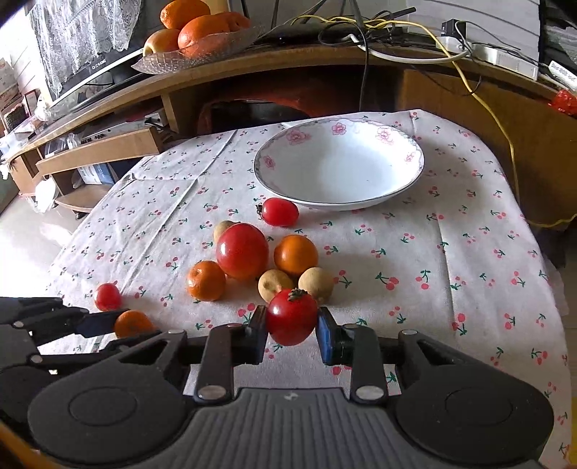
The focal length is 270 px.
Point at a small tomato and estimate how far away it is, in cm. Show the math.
Location: (280, 212)
Edge pixels: (257, 207), (298, 217)
Apparent size = sqrt((298 - 257)**2 + (217 - 207)**2) = 42 px
True size ~ 4.1 cm
Distance from the camera = focal length * true size / apparent size = 270 * 4.1 / 42 = 26.4 cm
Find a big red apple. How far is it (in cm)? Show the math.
Location: (242, 251)
Edge pixels: (242, 223), (242, 280)
Apparent size = 280 - 223 = 57 px
True size ~ 4.4 cm
Distance from the camera = focal length * true size / apparent size = 270 * 4.4 / 57 = 20.8 cm
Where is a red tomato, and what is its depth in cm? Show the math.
Location: (292, 316)
Edge pixels: (271, 336), (311, 296)
Apparent size = sqrt((311 - 271)**2 + (336 - 296)**2) = 57 px
True size ~ 2.9 cm
Distance from the camera = focal length * true size / apparent size = 270 * 2.9 / 57 = 13.7 cm
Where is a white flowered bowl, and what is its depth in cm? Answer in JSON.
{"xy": [339, 168], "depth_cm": 29.8}
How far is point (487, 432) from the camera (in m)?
0.034
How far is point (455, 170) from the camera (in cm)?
27.1
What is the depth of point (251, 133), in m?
0.409
